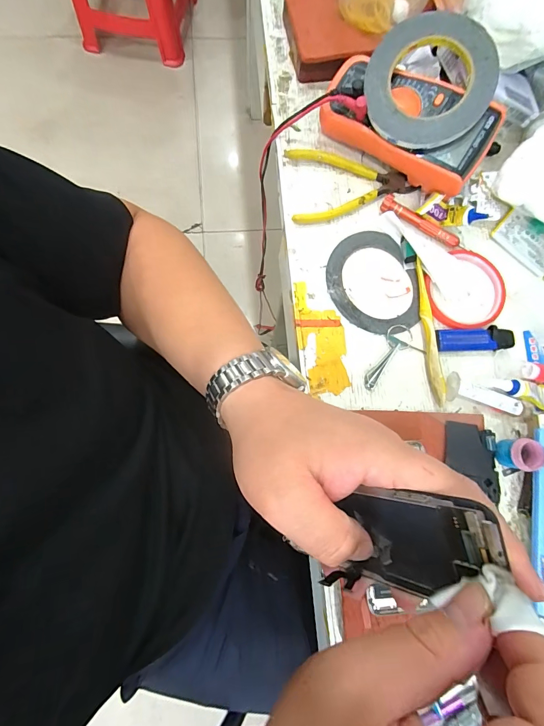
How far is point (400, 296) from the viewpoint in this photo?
1.281ft

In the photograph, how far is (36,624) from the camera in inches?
7.38

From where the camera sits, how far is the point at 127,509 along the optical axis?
0.845 feet

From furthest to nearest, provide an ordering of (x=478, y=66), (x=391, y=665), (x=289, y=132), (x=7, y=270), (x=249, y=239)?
(x=249, y=239) → (x=289, y=132) → (x=478, y=66) → (x=7, y=270) → (x=391, y=665)

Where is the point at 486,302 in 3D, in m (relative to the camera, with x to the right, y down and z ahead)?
(0.241, -0.067, 0.393)

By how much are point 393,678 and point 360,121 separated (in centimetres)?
46.2

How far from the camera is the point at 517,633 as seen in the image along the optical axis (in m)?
0.115

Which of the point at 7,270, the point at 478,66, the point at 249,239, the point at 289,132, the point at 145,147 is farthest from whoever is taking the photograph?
the point at 145,147

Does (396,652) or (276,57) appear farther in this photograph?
(276,57)

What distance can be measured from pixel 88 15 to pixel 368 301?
1.735m

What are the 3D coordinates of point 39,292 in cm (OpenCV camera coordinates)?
(-14.2, -4.3, 21.5)

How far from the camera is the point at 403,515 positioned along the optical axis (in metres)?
0.166

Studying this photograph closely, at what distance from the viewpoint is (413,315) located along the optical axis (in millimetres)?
384

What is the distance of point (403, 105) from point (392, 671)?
46.9 centimetres

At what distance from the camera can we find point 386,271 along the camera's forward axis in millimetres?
392

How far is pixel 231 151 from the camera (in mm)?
1326

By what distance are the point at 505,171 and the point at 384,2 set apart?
241 millimetres

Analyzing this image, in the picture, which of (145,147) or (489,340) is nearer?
(489,340)

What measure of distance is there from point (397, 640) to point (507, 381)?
0.321 metres

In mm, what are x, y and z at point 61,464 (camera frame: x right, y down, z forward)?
(-127, 62, 209)

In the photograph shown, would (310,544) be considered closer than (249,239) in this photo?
Yes

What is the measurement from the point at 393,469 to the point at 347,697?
8.4 cm

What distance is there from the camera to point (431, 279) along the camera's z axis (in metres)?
0.385
